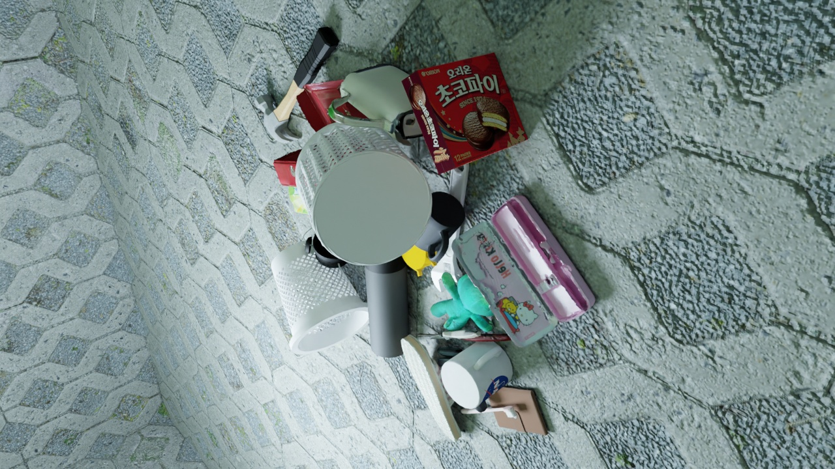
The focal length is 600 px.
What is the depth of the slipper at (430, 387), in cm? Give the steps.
Edges: (406, 336), (458, 438)
True size across the view ≈ 22.9 cm
Size in the image = √((458 - 406)² + (438 - 336)²) = 114 px
Depth = focal length · true size / size in the image = 600 · 22.9 / 114 = 120.5 cm
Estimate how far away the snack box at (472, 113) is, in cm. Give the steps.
Edges: (446, 63), (483, 157)
True size across the view ≈ 13.9 cm
Size in the image = √((483 - 446)² + (157 - 63)²) = 101 px
Depth = focal length · true size / size in the image = 600 · 13.9 / 101 = 82.6 cm
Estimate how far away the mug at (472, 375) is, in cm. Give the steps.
Edges: (447, 393), (505, 352)
True size across the view ≈ 12.5 cm
Size in the image = √((505 - 447)² + (393 - 352)²) = 71 px
Depth = focal length · true size / size in the image = 600 · 12.5 / 71 = 105.6 cm
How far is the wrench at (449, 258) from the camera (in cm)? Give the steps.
Edges: (452, 169), (442, 290)
True size across the view ≈ 21.0 cm
Size in the image = √((452 - 442)² + (290 - 169)²) = 121 px
Depth = focal length · true size / size in the image = 600 · 21.0 / 121 = 104.1 cm
